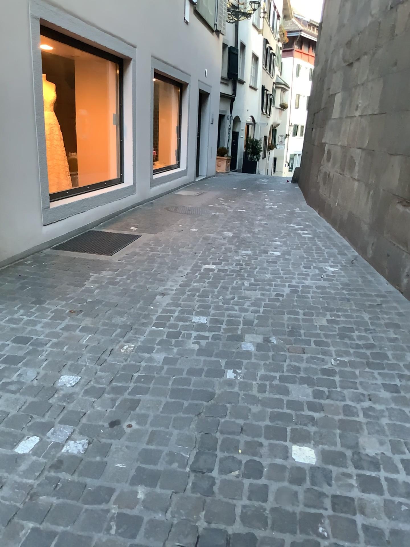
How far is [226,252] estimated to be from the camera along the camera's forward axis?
15.2 ft

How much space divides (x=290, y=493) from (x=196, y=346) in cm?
117

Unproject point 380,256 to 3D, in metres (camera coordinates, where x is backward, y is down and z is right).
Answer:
(-4.08, -0.10, 1.58)

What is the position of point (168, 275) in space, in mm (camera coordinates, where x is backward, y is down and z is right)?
(-3865, 69, -302)

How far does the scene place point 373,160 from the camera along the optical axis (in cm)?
450

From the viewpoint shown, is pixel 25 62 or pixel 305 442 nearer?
pixel 305 442

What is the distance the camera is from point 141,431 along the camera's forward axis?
191 cm

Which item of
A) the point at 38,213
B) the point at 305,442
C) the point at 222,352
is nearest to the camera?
the point at 305,442

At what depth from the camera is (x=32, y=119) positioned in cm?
387

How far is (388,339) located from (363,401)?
0.74 metres

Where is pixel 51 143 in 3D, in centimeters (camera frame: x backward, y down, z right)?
(-433, -119, -146)

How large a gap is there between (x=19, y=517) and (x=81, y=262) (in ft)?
9.10

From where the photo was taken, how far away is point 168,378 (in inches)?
91.5

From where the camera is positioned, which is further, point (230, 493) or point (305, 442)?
point (305, 442)

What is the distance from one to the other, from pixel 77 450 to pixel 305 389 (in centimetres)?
109

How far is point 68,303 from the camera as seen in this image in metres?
3.18

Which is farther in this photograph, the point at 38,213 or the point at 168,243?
the point at 168,243

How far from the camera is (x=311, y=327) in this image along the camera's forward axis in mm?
2900

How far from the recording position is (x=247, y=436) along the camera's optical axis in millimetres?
1876

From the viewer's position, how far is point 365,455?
5.80 ft

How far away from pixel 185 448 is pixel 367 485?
0.68 metres

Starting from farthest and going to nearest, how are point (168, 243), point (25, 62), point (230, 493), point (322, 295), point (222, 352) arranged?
point (168, 243)
point (25, 62)
point (322, 295)
point (222, 352)
point (230, 493)

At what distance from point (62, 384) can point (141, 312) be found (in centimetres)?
97
